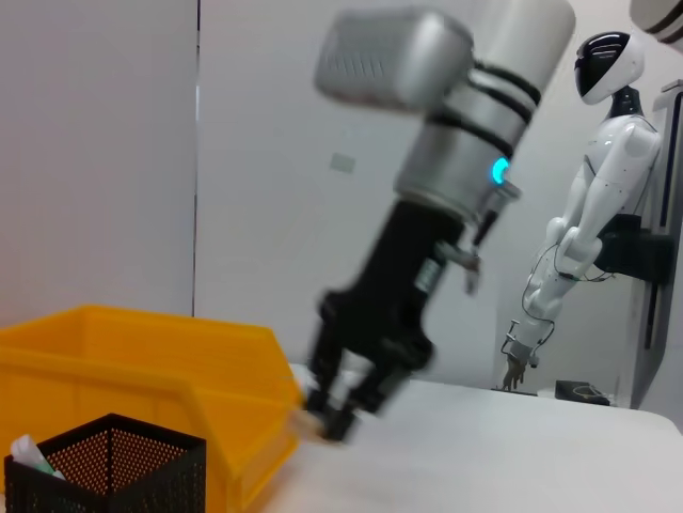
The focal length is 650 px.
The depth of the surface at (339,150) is 81.6cm.
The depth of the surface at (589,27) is 240.8cm.
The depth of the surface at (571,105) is 245.4cm.
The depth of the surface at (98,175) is 66.9cm.
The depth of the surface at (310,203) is 83.4cm.
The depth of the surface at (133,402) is 43.6cm.
